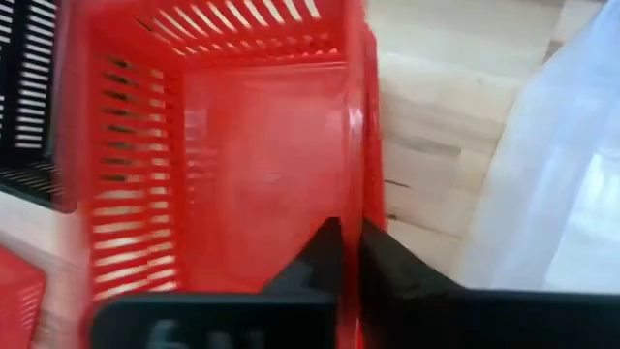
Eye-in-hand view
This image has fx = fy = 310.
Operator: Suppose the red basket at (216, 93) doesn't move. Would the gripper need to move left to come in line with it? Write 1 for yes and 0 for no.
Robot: 1
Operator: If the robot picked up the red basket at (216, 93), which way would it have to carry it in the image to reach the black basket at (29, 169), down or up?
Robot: down
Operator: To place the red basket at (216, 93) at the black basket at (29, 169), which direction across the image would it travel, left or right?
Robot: left
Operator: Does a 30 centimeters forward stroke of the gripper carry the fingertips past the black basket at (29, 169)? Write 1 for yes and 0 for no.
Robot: 1
